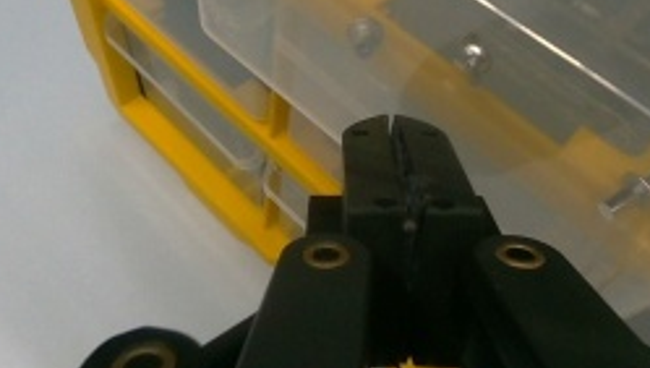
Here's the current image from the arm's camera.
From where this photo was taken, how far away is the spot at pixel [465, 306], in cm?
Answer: ~8.0 cm
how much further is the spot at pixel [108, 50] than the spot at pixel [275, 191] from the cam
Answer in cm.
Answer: ~5.1 cm
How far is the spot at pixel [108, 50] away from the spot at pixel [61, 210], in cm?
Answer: ~10.3 cm
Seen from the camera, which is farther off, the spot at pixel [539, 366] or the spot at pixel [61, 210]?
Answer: the spot at pixel [61, 210]
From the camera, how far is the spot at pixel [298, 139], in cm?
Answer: ~23.3 cm
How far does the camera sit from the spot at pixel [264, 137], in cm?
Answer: ~24.1 cm
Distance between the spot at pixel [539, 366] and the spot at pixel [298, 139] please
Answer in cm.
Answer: ~18.3 cm
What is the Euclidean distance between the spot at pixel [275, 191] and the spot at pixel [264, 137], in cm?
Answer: ~2.8 cm
